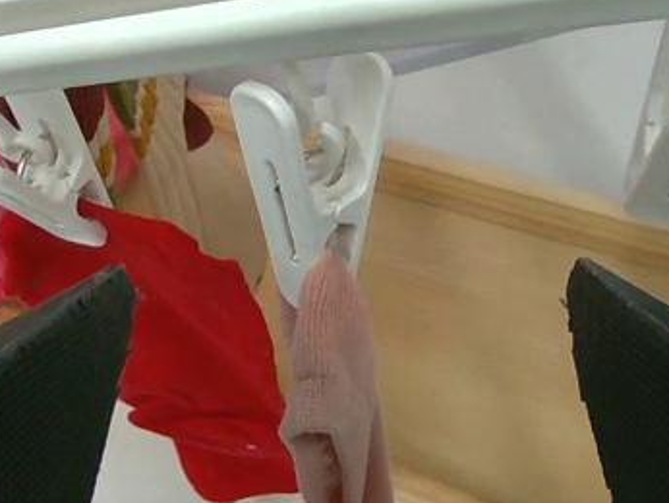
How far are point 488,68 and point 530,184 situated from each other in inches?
7.05

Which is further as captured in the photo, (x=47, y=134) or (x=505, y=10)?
(x=47, y=134)

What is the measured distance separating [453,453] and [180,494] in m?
0.175

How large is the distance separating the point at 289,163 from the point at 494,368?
0.384 m

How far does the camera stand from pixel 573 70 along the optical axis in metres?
0.650

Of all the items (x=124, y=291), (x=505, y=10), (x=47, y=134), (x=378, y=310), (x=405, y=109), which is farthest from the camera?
(x=405, y=109)

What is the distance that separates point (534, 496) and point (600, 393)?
36.4 centimetres

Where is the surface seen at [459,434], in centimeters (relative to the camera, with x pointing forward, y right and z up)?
(49.1, 7.9, -11.5)

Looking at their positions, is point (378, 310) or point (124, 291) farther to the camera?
point (378, 310)

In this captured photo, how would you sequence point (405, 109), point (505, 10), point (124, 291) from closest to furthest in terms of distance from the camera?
point (505, 10)
point (124, 291)
point (405, 109)

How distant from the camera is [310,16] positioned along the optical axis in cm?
11.1

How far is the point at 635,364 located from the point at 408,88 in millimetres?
574

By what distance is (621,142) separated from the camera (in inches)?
23.69

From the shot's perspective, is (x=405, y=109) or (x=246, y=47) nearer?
(x=246, y=47)

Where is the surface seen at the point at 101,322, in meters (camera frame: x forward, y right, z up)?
(0.131, -0.039, -0.012)

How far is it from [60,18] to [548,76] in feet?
1.897

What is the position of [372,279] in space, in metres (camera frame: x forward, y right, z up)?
(0.558, 0.028, -0.020)

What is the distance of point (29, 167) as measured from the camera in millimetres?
179

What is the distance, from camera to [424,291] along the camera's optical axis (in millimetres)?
547

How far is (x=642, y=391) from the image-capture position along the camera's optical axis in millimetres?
111

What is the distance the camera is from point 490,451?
482mm

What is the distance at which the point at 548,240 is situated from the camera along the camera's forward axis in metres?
0.555

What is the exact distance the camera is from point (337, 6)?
0.110 meters
